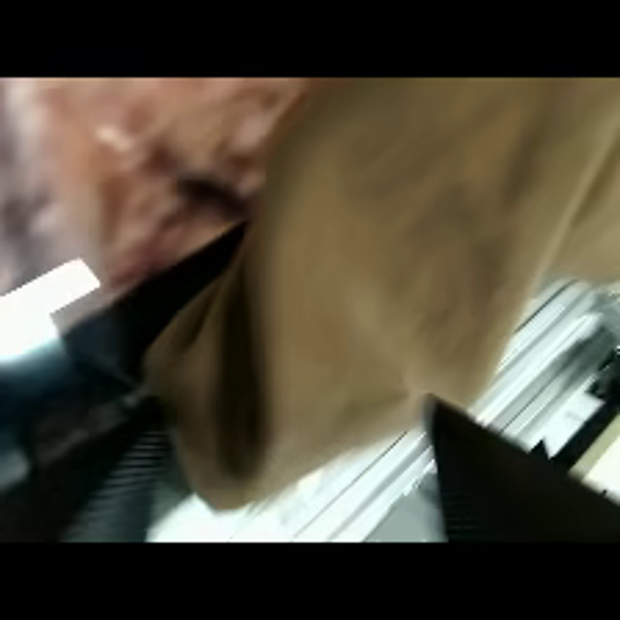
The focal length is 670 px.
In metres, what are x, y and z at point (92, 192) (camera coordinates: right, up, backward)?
(-0.044, 0.029, -0.150)

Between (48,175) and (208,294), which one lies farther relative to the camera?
(208,294)

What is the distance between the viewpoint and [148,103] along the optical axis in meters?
0.146

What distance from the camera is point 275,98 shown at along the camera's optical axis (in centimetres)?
17.0

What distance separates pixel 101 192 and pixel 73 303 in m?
0.030

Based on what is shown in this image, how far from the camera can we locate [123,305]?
177mm

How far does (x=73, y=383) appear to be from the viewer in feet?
0.593

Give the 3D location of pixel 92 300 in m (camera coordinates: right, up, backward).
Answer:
(-0.050, 0.005, -0.169)

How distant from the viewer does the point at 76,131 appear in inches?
5.45

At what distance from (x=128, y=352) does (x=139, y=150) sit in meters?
0.061

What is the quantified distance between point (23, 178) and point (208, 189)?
0.050 meters

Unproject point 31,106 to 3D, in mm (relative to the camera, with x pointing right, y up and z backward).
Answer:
(-50, 42, -129)

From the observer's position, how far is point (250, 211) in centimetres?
18.9

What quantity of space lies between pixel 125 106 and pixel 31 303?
0.167 ft

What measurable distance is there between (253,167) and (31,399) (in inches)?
3.34

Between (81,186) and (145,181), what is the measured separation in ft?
0.054

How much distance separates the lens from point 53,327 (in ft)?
0.542

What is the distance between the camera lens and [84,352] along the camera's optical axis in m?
0.177

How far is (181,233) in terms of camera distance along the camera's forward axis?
176mm
